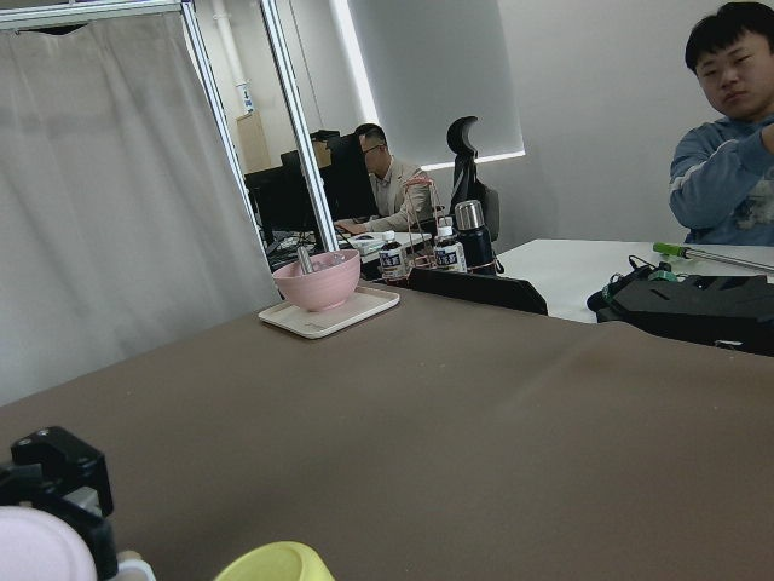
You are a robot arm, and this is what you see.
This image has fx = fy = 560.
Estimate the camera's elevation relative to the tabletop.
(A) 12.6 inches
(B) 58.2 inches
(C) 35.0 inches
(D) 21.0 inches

A

